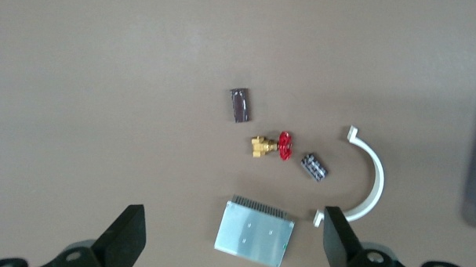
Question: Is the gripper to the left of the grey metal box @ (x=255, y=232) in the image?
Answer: Yes

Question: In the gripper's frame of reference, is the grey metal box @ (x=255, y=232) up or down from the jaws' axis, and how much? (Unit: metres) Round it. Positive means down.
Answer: 0.20

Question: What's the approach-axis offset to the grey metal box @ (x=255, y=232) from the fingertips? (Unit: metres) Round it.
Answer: 0.39

